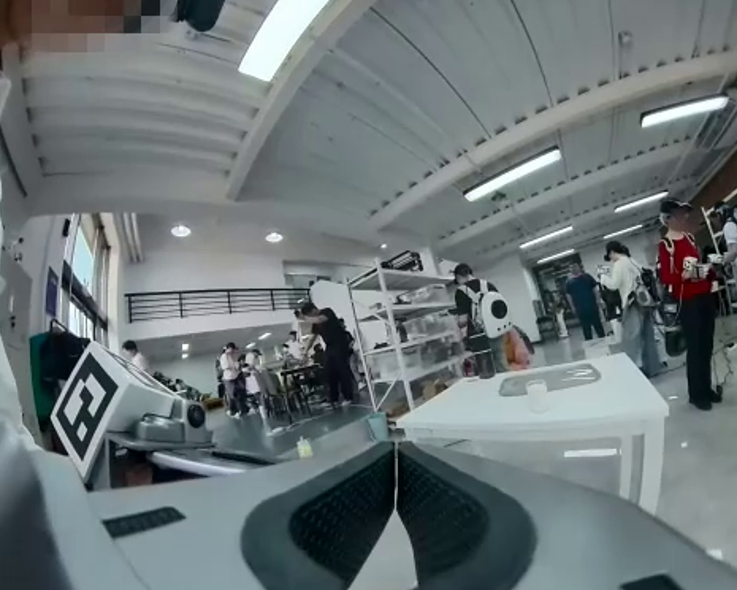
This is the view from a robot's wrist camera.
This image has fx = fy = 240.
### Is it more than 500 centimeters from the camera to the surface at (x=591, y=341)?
No

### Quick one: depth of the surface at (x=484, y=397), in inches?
About 31.7 inches

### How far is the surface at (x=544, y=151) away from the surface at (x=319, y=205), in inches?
About 107.6 inches

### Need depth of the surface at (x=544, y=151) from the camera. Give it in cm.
About 200.7 centimeters

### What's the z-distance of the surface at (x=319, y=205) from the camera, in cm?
About 311.2 centimeters

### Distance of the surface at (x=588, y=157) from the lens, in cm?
About 247.8 centimeters

